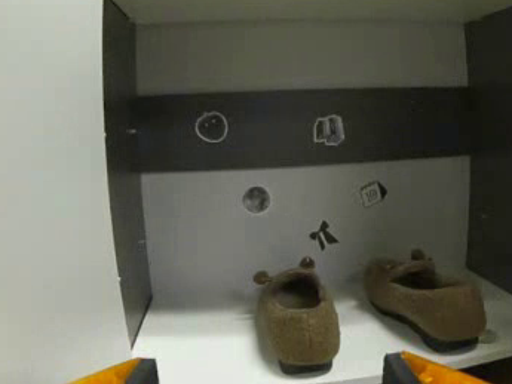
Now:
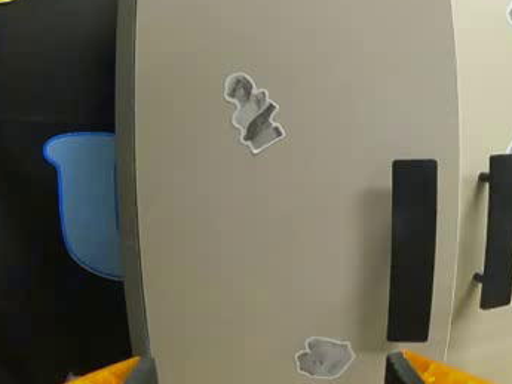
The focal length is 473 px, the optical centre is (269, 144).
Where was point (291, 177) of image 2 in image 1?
moved
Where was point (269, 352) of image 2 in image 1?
moved
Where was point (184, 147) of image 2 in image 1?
moved
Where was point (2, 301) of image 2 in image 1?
out of view
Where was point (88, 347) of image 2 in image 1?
hidden
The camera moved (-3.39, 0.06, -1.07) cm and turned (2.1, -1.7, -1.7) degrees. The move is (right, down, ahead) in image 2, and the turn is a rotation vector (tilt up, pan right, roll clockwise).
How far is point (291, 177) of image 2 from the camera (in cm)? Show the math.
In image 1: it moved, so can't triangulate
Depth: about 33.8 cm
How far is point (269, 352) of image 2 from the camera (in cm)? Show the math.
In image 1: it moved, so can't triangulate
Depth: about 34.3 cm
